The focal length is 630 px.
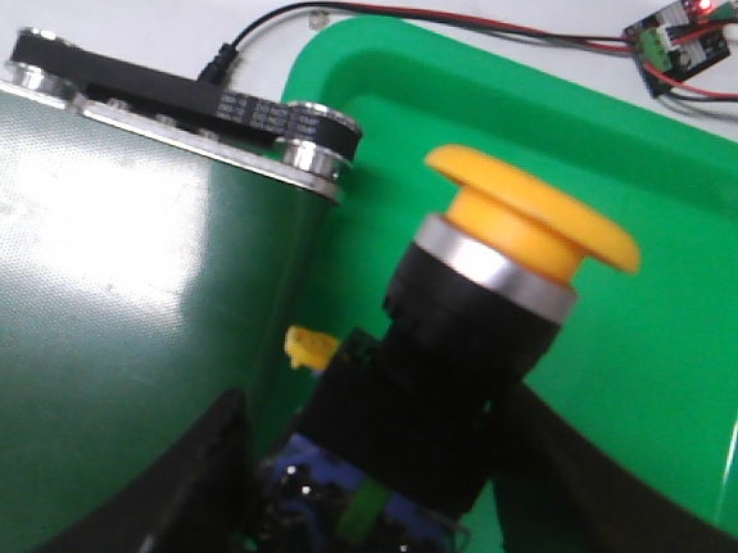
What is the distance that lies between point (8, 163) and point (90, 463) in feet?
0.270

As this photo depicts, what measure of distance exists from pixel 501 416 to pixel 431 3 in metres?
0.207

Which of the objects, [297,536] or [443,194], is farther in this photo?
[443,194]

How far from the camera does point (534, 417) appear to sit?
9.8cm

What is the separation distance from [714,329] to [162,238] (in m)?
0.236

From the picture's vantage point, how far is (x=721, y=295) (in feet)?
0.916

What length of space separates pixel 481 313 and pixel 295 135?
107 mm

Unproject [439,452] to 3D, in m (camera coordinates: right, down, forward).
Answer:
(0.011, 0.027, 0.097)

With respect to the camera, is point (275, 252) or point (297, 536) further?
point (275, 252)

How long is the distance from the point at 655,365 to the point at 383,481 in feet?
0.701

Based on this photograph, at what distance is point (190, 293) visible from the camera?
6.87 inches

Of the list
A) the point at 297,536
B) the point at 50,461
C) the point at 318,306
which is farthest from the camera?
the point at 318,306

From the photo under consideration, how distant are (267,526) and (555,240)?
6.0 centimetres

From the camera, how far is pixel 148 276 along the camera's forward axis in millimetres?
172

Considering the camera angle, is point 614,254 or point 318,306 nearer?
point 614,254

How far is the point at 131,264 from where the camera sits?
6.76 inches

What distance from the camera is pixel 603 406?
266 millimetres

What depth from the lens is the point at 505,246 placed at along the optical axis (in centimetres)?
9.5

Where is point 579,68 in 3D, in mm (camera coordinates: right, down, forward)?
(90, -89, 267)

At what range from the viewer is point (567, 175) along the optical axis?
265mm

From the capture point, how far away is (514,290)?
9.4 centimetres

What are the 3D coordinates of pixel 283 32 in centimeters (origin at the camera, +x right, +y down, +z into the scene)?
(-3.4, -9.8, 25.1)

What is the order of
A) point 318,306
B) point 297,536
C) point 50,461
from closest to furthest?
point 297,536 < point 50,461 < point 318,306
